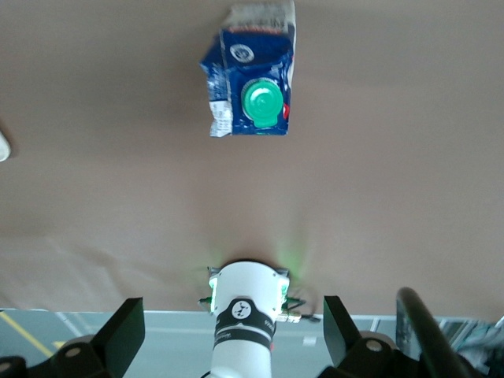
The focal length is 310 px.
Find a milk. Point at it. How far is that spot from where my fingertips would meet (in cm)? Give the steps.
Where the fingertips would meet: pixel (233, 301), depth ~ 16.4 cm
Milk: pixel (257, 74), depth ~ 22.8 cm
Forward = object depth - fingertip depth = 22.8 - 16.4 = 6.4 cm
Right of the fingertips ~ 1.3 cm
Down from the fingertips ~ -14.7 cm
Distance = sqrt(forward**2 + right**2 + down**2) = sqrt(6.4**2 + 1.3**2 + (-14.7)**2) = 16.1 cm
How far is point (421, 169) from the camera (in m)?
0.50
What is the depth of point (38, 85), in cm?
45.4
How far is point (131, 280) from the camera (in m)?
0.77
